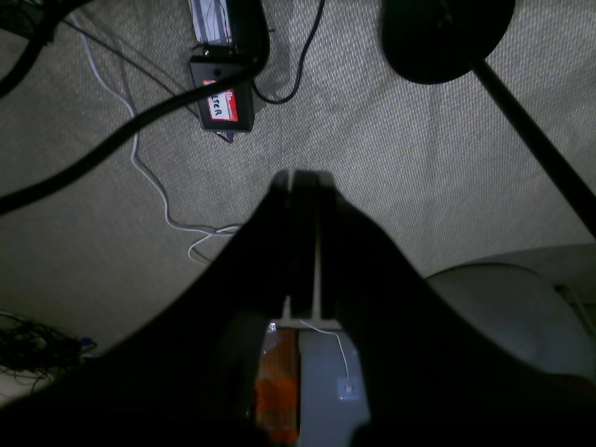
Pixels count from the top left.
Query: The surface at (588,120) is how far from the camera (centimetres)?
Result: Approximately 67.4 centimetres.
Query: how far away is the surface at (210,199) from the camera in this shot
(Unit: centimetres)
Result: Approximately 90.8 centimetres.
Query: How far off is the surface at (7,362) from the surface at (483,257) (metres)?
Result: Approximately 2.278 metres.
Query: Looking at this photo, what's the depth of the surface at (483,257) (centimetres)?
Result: Approximately 107.1 centimetres.
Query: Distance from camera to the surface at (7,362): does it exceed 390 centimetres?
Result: No.
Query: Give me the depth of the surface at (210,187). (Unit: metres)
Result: Approximately 0.878 metres.
